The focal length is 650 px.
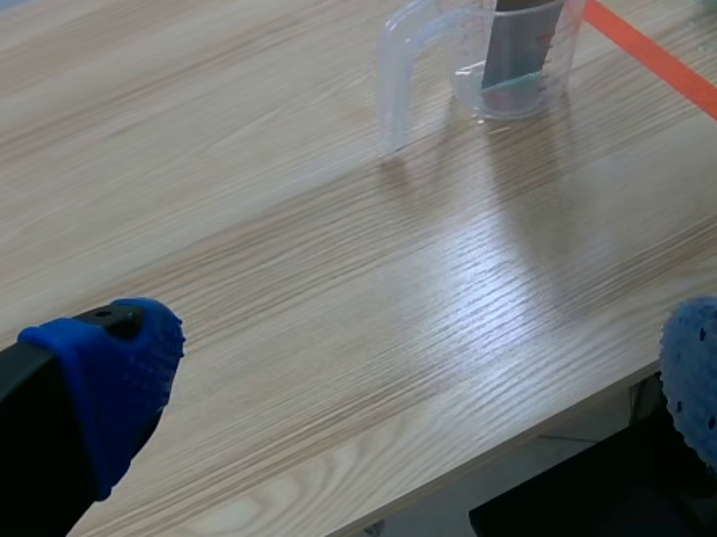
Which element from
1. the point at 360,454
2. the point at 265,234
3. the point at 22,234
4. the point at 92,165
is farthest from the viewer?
the point at 92,165

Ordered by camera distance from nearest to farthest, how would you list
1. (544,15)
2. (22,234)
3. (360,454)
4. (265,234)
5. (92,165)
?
(360,454), (544,15), (265,234), (22,234), (92,165)

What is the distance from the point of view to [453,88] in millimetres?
438

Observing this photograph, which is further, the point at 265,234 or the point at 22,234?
the point at 22,234

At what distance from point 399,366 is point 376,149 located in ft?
0.52

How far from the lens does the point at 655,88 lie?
0.41 m

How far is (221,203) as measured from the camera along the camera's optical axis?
414mm

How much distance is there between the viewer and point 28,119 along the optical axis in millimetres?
507

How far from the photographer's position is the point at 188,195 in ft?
1.39

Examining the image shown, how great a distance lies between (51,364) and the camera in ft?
0.27

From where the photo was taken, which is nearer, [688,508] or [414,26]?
[414,26]

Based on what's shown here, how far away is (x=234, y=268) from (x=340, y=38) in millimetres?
219

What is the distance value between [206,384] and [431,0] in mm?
243

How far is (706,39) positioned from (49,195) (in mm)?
454

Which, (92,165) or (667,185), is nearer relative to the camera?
(667,185)

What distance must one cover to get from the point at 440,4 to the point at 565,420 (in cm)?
23.5

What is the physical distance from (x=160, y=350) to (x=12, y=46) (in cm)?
58.6

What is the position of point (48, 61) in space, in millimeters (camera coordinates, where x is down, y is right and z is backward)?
(-175, -262, -552)

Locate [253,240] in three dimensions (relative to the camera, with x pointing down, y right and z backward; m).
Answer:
(-0.016, -0.063, -0.390)

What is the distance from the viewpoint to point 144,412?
10.1 cm

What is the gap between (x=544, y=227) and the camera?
0.36 meters

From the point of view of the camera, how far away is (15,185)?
46.2cm

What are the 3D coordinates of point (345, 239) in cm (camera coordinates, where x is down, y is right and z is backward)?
(-1.7, -0.7, -37.8)
